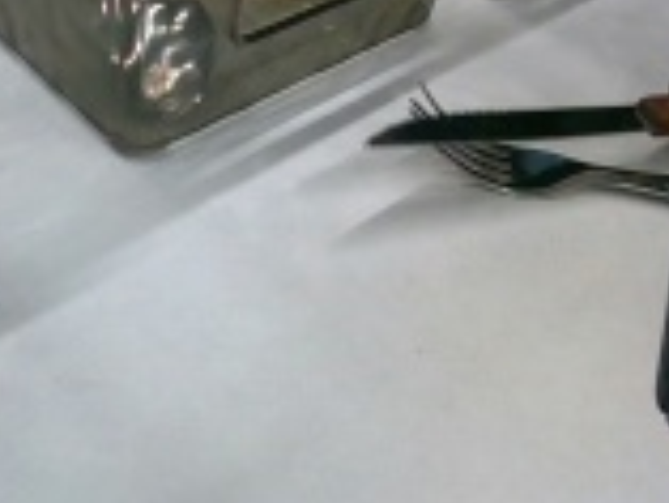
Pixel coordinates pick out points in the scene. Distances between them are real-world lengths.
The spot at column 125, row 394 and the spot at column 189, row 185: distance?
roughly 76 millimetres
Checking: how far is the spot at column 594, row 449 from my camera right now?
roughly 243 millimetres
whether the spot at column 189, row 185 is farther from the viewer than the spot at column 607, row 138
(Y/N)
N
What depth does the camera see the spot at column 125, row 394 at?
roughly 224 millimetres
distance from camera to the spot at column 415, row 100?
roughly 329 millimetres
